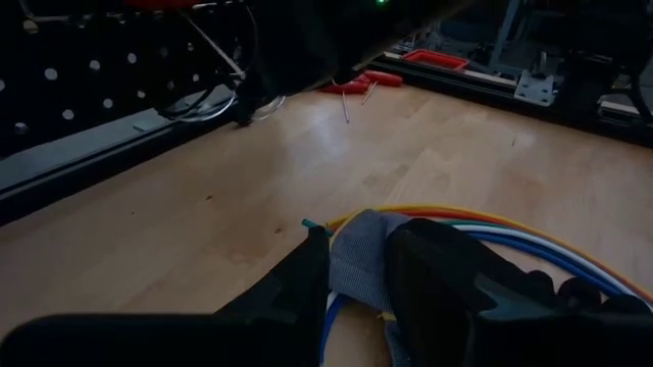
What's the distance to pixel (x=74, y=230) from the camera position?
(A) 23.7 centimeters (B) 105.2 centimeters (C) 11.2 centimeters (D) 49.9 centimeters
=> (A) 23.7 centimeters
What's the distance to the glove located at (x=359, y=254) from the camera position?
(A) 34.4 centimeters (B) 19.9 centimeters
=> (B) 19.9 centimeters
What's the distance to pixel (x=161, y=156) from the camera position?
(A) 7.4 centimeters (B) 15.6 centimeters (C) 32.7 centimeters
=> (C) 32.7 centimeters
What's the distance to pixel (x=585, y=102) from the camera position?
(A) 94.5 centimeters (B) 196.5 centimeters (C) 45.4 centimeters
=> (C) 45.4 centimeters
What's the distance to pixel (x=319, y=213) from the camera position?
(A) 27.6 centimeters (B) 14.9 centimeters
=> (A) 27.6 centimeters
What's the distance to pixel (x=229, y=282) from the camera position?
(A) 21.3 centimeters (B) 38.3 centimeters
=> (A) 21.3 centimeters
